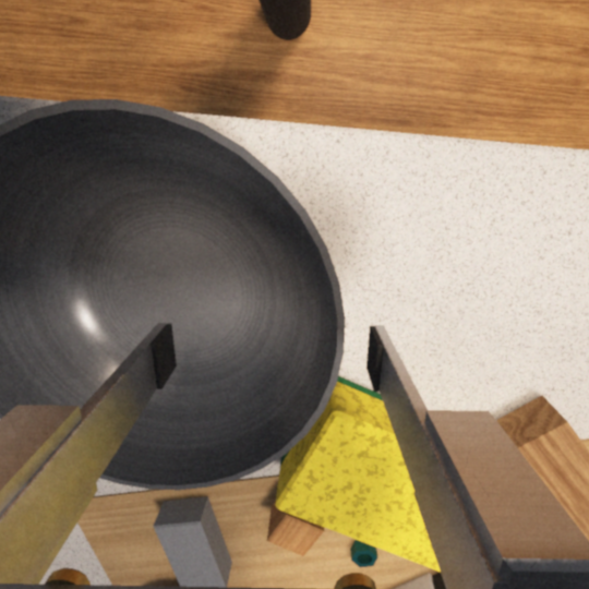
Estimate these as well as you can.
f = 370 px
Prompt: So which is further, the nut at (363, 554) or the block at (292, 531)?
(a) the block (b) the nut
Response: b

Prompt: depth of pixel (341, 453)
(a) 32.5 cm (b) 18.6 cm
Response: b

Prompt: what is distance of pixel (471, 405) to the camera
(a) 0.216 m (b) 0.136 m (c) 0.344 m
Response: a

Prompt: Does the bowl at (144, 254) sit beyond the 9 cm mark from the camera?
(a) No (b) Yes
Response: b

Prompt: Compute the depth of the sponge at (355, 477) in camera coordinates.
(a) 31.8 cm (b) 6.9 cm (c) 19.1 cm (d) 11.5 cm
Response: c

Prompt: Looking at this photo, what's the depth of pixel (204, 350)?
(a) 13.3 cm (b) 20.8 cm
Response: b

